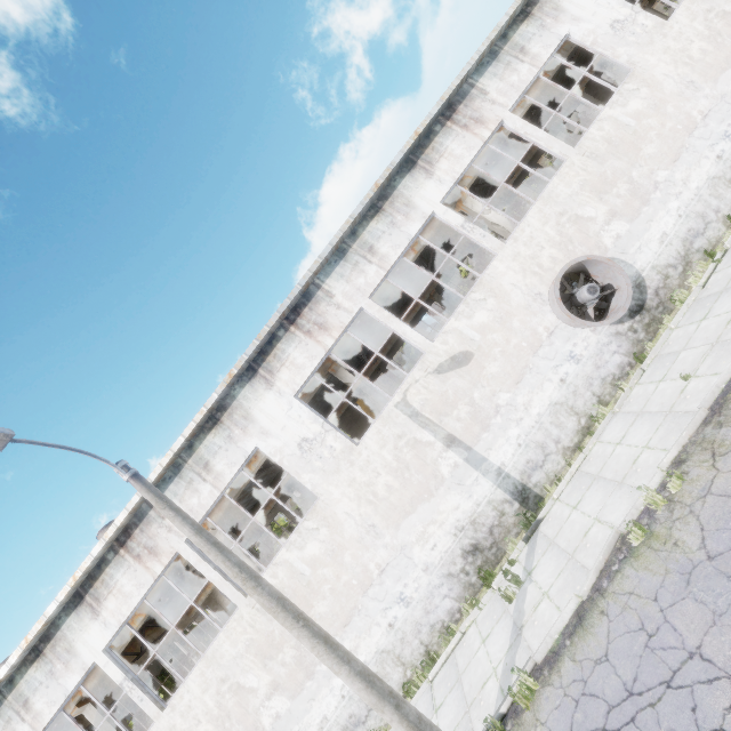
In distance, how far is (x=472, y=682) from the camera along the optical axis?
8.41 metres

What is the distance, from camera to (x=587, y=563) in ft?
25.0

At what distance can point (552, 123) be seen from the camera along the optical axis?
28734 millimetres

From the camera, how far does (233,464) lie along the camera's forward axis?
1181cm

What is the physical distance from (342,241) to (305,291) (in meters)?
2.12

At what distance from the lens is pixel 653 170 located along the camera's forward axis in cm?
1198

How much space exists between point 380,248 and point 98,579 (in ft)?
46.3

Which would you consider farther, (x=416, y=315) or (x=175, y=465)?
(x=416, y=315)

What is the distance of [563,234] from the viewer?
1194cm

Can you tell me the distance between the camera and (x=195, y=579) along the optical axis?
1116 inches

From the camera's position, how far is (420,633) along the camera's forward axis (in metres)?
10.7

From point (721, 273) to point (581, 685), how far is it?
1102cm

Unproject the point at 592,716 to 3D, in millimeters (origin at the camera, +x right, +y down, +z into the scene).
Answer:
(3404, 5274, 5488)

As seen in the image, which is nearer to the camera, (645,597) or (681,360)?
(645,597)

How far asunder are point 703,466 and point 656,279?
7.33 meters

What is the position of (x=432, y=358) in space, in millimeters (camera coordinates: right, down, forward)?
(2148, -239, 11750)

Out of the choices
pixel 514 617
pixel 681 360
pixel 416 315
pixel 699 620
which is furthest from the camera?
pixel 416 315

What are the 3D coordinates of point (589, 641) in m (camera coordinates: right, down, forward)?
(3.91, 4.80, 6.36)

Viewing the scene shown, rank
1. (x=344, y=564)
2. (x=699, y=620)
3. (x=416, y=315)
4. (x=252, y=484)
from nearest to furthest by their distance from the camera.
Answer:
(x=699, y=620) < (x=344, y=564) < (x=252, y=484) < (x=416, y=315)

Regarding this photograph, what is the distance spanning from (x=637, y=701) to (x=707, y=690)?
39.6 inches

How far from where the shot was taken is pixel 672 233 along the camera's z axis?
1166cm

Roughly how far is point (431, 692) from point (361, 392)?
9312 mm

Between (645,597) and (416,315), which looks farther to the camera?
(416,315)
